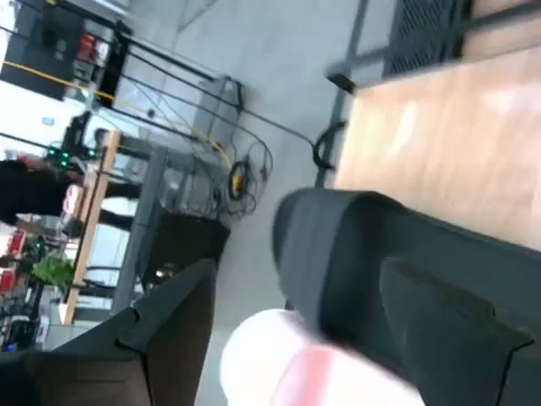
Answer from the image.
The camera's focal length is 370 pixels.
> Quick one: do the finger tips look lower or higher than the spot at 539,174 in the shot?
lower
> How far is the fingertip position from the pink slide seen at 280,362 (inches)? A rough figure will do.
5 in
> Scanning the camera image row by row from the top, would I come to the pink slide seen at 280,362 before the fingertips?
no
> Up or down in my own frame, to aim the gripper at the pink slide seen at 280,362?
down
